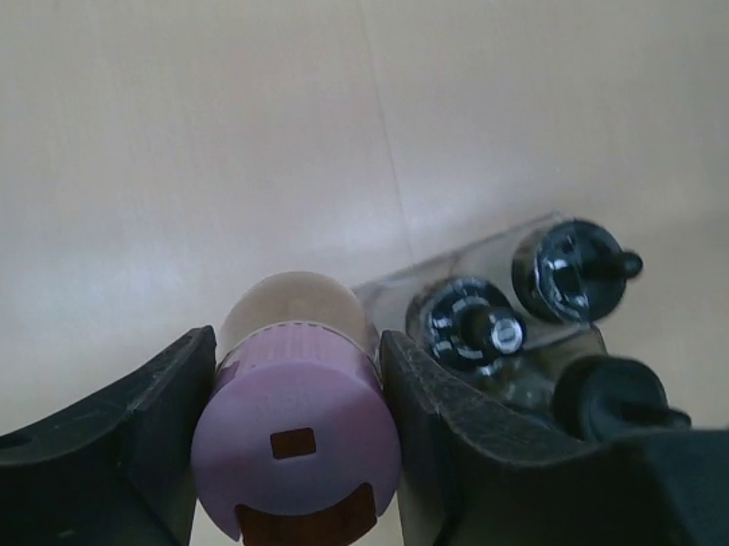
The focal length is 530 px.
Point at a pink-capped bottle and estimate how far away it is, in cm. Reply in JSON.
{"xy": [297, 443], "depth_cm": 10.9}
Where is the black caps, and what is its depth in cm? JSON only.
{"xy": [478, 328], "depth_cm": 25.2}
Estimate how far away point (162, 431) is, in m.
0.10
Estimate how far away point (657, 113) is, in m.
0.45
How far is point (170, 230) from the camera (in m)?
0.36
